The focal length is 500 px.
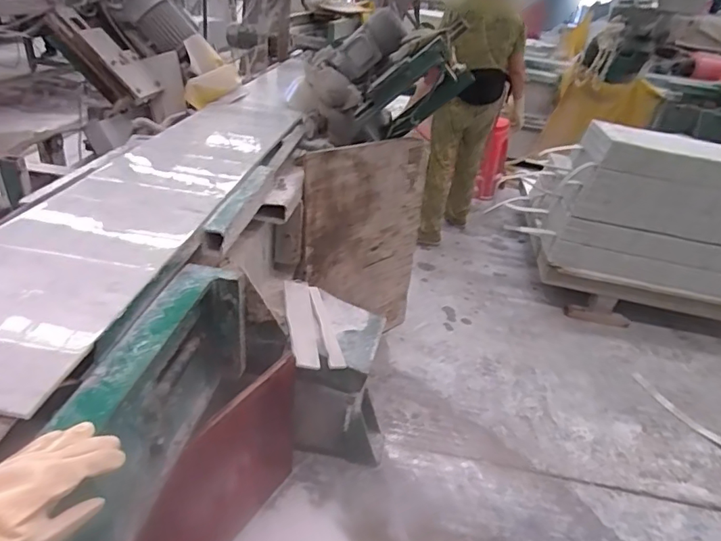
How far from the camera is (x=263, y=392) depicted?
1.085 meters

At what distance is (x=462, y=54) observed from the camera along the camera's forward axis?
216.6 centimetres

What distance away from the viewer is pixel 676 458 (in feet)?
4.975

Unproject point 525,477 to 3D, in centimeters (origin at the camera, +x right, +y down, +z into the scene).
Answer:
(47.8, 59.8, 143.5)

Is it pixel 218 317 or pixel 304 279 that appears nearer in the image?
pixel 218 317

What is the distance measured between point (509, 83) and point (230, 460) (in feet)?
6.624

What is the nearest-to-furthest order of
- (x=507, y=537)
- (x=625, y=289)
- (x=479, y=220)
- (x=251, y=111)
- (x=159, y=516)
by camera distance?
(x=159, y=516), (x=507, y=537), (x=251, y=111), (x=625, y=289), (x=479, y=220)

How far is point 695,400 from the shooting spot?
1727mm

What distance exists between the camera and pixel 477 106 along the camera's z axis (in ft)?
7.345

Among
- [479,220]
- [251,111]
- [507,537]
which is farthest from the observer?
[479,220]

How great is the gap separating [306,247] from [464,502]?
82.7 cm

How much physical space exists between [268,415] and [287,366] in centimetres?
12.2

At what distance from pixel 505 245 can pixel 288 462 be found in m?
1.731

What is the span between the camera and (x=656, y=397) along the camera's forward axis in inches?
68.19

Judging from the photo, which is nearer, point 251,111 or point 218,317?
point 218,317

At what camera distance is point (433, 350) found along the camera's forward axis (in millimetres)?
1841

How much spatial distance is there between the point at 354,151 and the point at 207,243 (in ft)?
1.979

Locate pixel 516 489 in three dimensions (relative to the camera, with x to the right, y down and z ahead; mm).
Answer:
(441, 619, 1404)

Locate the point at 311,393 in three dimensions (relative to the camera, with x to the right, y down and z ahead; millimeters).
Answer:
(-124, 313, 1258)

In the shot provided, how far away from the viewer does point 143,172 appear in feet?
4.024

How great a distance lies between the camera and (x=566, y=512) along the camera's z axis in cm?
133.8

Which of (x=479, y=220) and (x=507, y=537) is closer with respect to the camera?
(x=507, y=537)

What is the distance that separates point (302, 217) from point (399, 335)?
2.362 ft
